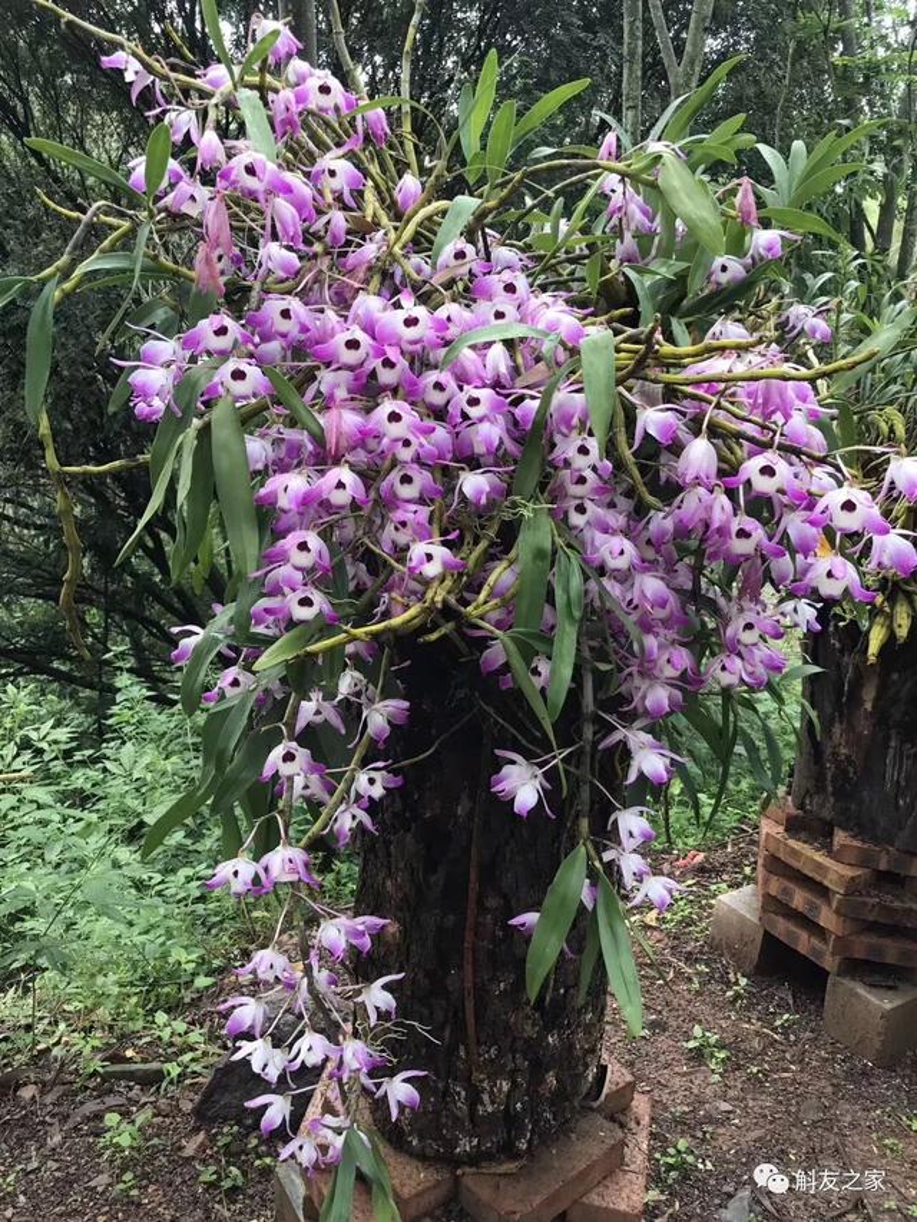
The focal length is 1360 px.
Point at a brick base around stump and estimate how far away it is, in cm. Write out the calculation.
Pixel: (525, 1191)
Endpoints: (275, 1214), (648, 1153)
Size in the image = √((648 − 275)² + (1214 − 1153)²) = 378 px
True size ≈ 42.7 cm
Depth = focal length × true size ÷ size in the image = 1360 × 42.7 ÷ 378 = 153.6 cm
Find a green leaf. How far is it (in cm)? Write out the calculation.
Pixel: (234, 487)
Endpoints: (222, 396), (247, 575)
Size in the image = √((247 − 222)² + (575 − 396)²) = 181 px
True size ≈ 14.4 cm
Depth = focal length × true size ÷ size in the image = 1360 × 14.4 ÷ 181 = 108.2 cm
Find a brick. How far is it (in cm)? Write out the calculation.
Pixel: (548, 1175)
Endpoints: (470, 1214), (623, 1136)
Size in the image = √((623 − 470)² + (1214 − 1136)²) = 172 px
True size ≈ 19.2 cm
Depth = focal length × true size ÷ size in the image = 1360 × 19.2 ÷ 172 = 151.8 cm
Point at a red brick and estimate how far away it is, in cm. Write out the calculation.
Pixel: (401, 1171)
Endpoints: (304, 1123), (452, 1198)
Size in the image = √((452 − 304)² + (1198 − 1123)²) = 166 px
True size ≈ 18.4 cm
Depth = focal length × true size ÷ size in the image = 1360 × 18.4 ÷ 166 = 150.7 cm
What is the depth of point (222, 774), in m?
1.226
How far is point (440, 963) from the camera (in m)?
1.474
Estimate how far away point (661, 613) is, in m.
1.172
